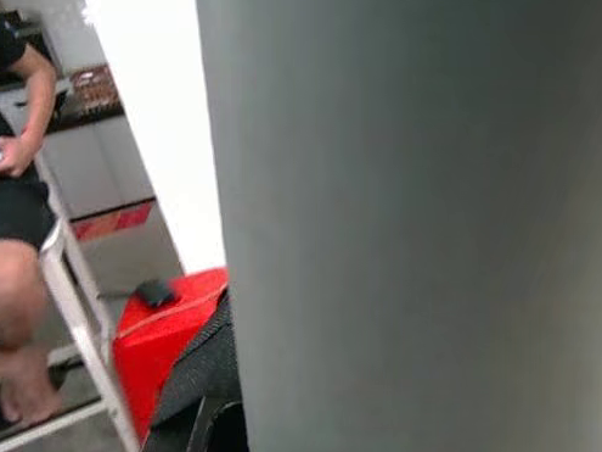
Is the spot at (x=277, y=236) nearer to the camera than the spot at (x=211, y=338), or the other way round?
The spot at (x=277, y=236)
Need depth of the spot at (x=367, y=20) from the camera. Report lengths in centimetres. A rough figure will do.
About 4 centimetres
In the actual world, the spot at (x=570, y=425) is how far from the spot at (x=574, y=3)? Report lengths in centimetres. A rough figure will do.
About 5 centimetres
In the actual world, the spot at (x=291, y=226) is how far from the spot at (x=367, y=20)? Report lengths in centimetres. A rough figure will do.
About 2 centimetres
Tell me if the spot at (x=570, y=425) is beyond 8 centimetres from the camera.
Nope
So how far away from us is the spot at (x=301, y=14) in this picture? Report lengths in centimetres. A rough figure will do.
About 4 centimetres
